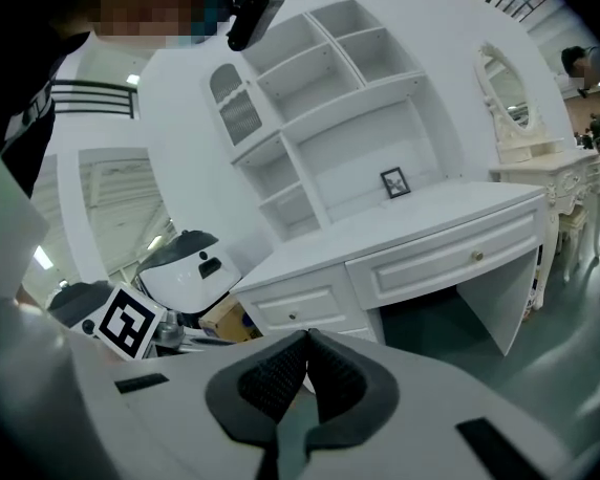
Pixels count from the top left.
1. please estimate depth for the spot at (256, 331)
640 mm
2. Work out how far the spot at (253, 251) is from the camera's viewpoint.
1215 mm
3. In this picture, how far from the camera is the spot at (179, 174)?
1245 mm
